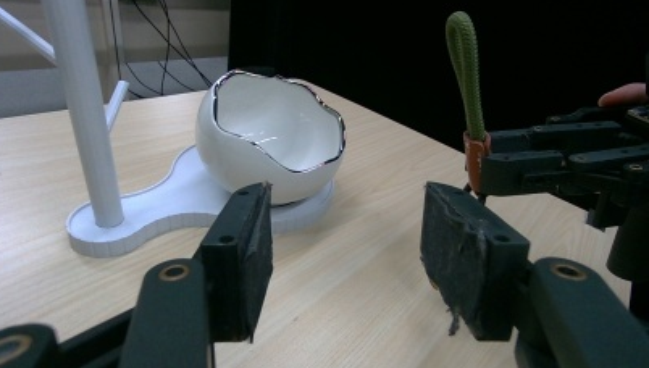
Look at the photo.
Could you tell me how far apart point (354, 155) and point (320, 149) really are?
12.3cm.

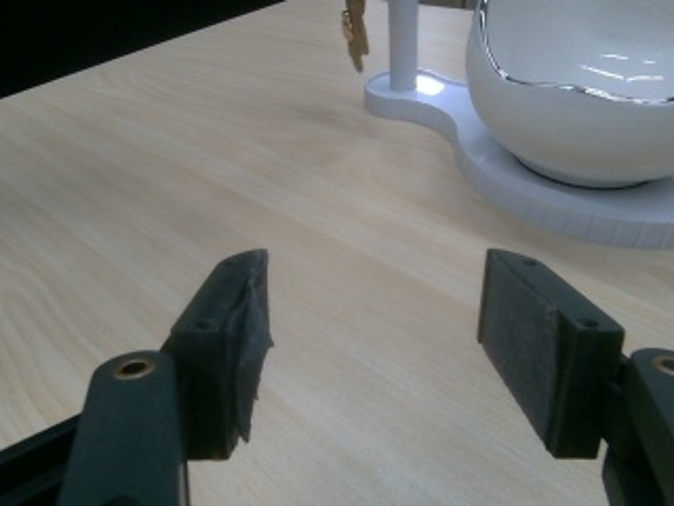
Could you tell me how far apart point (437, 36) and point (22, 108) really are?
39.3cm.

